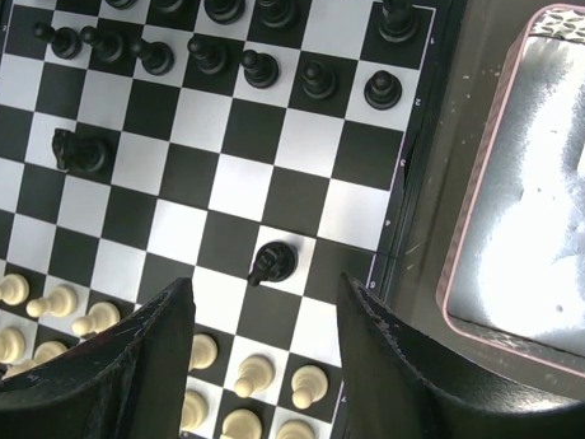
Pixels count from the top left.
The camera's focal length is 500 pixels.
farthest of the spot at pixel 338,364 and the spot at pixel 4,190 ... the spot at pixel 4,190
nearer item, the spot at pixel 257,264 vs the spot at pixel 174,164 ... the spot at pixel 257,264
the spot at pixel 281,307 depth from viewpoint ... 30.4 cm
